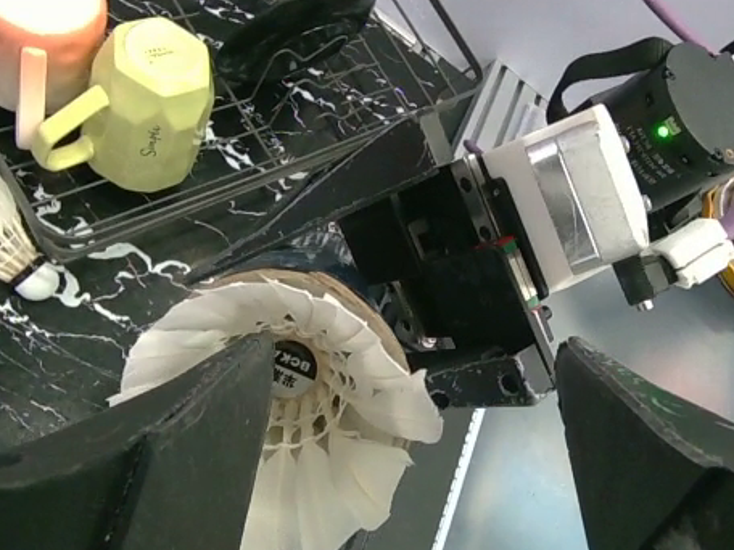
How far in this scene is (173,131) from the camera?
429mm

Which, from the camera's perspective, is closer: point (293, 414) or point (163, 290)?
point (293, 414)

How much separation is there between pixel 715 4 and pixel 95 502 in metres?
0.752

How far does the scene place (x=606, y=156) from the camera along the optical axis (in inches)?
6.85

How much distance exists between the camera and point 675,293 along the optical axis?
784mm

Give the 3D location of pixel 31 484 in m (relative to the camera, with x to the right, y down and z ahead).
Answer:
(-0.031, 0.019, 0.061)

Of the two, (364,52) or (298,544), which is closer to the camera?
(298,544)

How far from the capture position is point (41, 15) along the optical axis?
0.404m

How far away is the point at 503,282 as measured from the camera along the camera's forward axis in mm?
232

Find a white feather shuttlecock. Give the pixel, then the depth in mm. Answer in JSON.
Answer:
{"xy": [325, 428], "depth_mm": 165}

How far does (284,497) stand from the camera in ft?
0.519

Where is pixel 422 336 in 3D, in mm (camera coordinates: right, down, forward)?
(27, 29, 296)

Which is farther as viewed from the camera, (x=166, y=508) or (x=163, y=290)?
(x=163, y=290)

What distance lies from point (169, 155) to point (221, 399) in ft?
1.244

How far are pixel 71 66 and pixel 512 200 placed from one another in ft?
1.105

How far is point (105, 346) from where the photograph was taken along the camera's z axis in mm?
465

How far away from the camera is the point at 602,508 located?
4.29 inches
